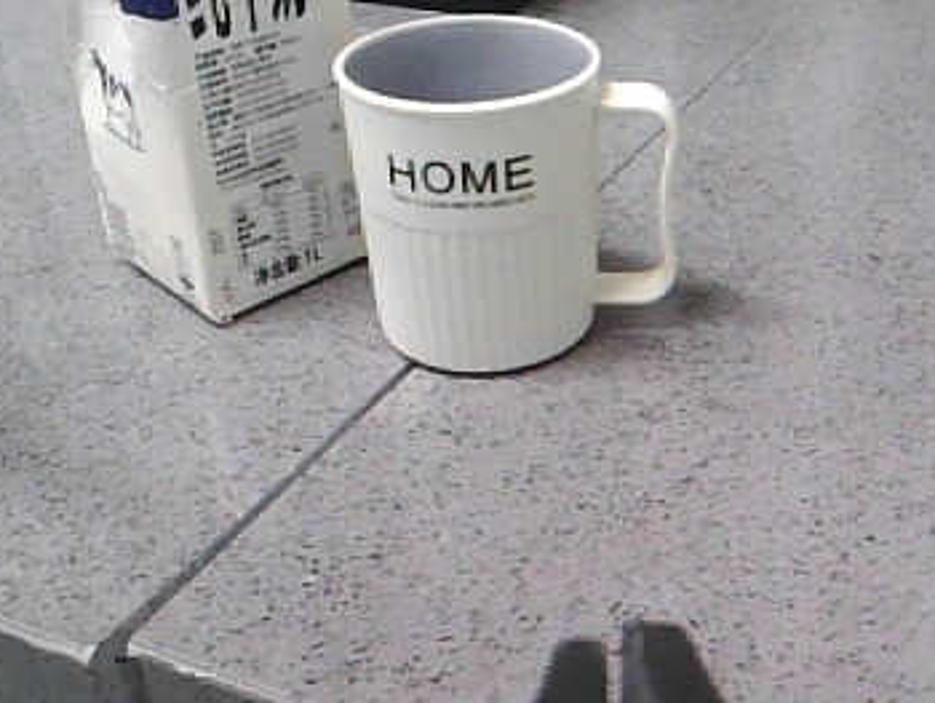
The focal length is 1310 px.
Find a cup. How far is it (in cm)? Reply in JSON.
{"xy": [471, 110], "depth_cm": 38.2}
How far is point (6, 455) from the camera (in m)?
0.41
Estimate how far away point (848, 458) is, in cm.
39.8
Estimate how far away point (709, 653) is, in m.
0.33
